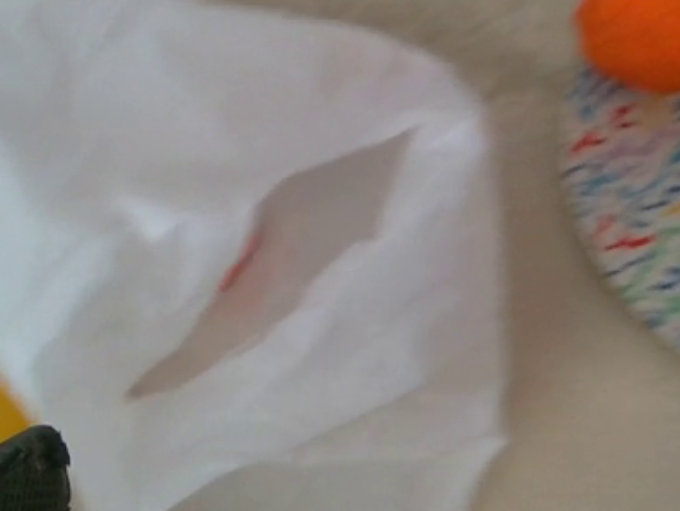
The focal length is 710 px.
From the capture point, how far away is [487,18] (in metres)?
0.373

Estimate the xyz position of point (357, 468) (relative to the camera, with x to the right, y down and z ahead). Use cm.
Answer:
(0.8, 9.0, 30.1)

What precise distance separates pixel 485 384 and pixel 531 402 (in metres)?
0.021

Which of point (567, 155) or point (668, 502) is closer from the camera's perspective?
point (668, 502)

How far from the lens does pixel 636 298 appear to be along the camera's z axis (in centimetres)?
26.6

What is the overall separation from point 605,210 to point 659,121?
50mm

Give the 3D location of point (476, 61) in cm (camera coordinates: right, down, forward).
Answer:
(7.2, -10.2, 36.4)

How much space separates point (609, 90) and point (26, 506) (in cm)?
29.5

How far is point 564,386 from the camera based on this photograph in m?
0.276

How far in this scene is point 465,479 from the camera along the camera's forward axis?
0.279 meters

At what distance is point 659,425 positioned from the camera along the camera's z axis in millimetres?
254

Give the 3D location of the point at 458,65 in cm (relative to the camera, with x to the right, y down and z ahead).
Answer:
(6.3, -10.1, 36.9)

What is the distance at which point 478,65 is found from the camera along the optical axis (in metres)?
0.362

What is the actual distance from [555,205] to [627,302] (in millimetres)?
56

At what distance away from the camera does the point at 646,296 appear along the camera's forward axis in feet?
0.871

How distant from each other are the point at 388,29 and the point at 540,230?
16.4cm

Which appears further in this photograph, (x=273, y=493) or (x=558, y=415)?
(x=273, y=493)

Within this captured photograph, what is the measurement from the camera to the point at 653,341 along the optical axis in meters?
0.267

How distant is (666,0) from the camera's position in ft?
0.841
